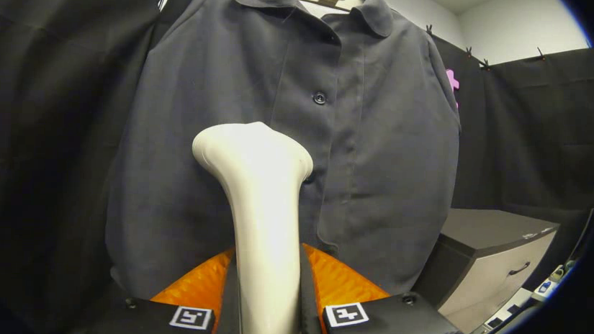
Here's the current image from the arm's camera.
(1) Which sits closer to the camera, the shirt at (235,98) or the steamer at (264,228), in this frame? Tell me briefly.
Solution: The steamer is closest.
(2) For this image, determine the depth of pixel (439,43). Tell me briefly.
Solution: Depth: 43.8 inches.
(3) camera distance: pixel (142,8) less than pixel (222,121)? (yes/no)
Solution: No.
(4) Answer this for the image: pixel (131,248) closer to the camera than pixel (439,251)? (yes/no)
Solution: Yes.
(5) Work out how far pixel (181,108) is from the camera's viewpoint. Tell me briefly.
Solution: 8.7 inches.
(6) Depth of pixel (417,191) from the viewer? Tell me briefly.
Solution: It's roughly 11.1 inches from the lens.
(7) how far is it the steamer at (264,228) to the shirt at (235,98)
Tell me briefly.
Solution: Roughly 7.3 inches.
